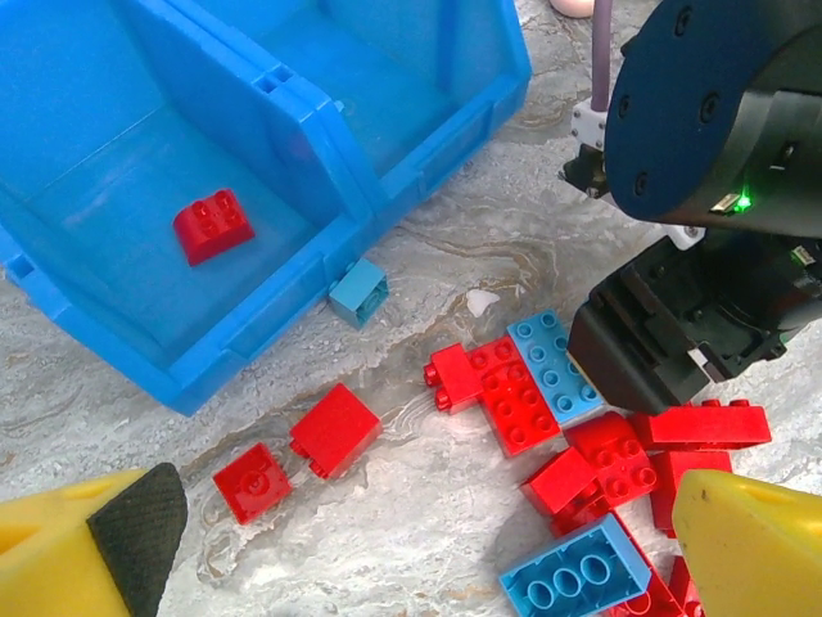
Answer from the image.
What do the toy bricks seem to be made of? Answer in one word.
Plastic
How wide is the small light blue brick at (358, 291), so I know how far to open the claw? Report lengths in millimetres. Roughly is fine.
38 mm wide.
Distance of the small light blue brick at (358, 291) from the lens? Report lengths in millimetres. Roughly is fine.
About 301 mm from the camera.
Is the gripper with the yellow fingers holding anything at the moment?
No, there is nothing held between its yellow fingers.
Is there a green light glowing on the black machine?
Yes, a small green light.
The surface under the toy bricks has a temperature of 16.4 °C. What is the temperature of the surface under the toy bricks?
The surface is at 16.4 °C.
